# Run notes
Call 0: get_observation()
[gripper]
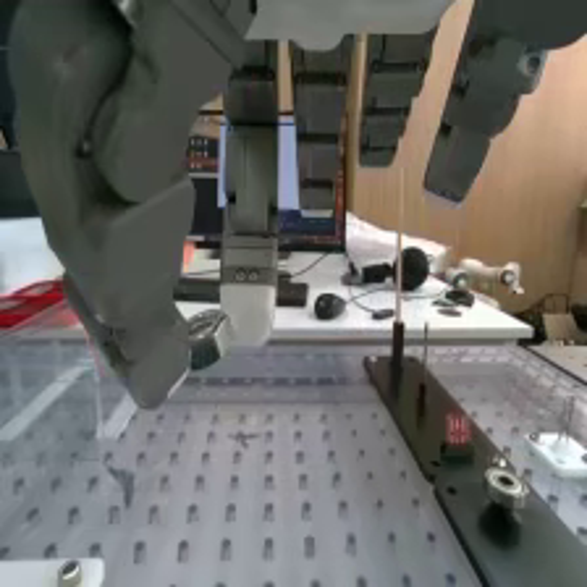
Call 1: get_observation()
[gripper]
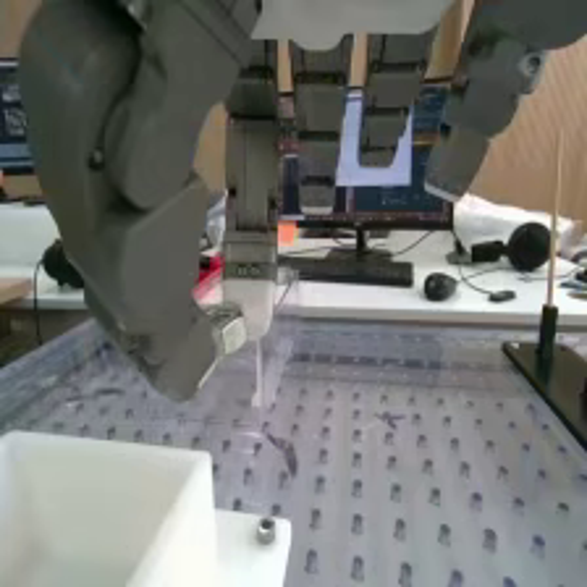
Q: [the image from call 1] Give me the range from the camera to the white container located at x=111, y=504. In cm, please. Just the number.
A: 16.9
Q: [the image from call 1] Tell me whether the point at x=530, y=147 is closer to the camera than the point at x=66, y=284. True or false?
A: false
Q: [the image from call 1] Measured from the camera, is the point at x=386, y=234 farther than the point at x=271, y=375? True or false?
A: true
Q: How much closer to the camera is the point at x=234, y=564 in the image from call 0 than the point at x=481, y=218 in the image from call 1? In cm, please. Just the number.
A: 86.1
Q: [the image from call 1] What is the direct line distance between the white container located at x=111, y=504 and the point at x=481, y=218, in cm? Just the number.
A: 111.4
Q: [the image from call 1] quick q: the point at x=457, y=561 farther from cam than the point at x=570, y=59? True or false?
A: false
